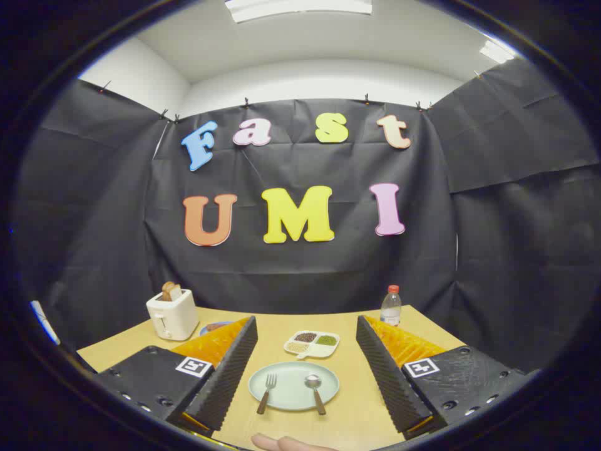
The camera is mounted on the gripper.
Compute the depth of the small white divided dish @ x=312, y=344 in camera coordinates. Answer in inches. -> 20.7 in
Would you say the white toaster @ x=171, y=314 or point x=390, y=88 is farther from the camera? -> point x=390, y=88
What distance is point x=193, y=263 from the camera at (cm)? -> 96.7 cm
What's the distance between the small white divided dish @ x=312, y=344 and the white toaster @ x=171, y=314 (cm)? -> 45.1 cm
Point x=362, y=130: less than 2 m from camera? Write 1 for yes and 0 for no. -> 1
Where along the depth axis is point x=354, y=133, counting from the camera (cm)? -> 106.9 cm
